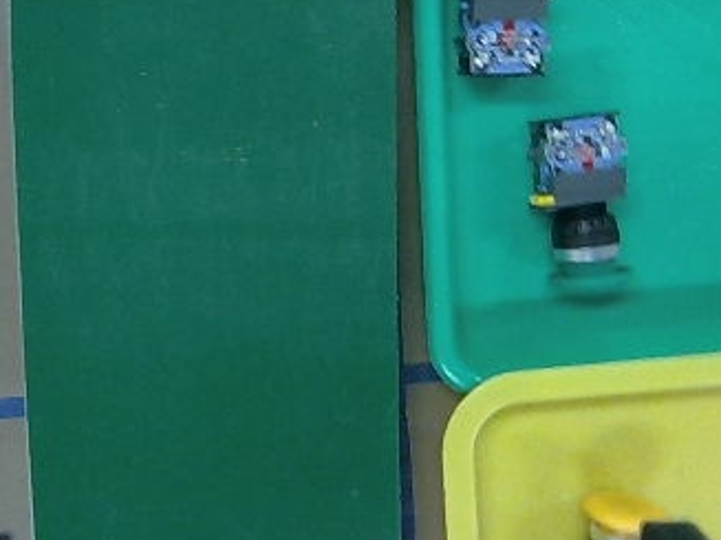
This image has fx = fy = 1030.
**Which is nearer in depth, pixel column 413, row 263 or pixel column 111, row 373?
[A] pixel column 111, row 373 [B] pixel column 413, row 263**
[A] pixel column 111, row 373

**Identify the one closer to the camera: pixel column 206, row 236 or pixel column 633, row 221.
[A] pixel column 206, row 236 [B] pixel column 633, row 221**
[A] pixel column 206, row 236

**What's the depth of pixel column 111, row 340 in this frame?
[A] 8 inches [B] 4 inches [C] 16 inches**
[C] 16 inches

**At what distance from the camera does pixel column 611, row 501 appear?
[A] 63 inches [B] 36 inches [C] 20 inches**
[C] 20 inches

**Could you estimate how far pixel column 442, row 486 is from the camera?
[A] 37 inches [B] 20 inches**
[B] 20 inches

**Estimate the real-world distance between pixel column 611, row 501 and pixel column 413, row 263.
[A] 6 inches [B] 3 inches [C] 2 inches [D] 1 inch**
[A] 6 inches

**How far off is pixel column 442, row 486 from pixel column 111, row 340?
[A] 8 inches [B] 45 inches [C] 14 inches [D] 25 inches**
[A] 8 inches

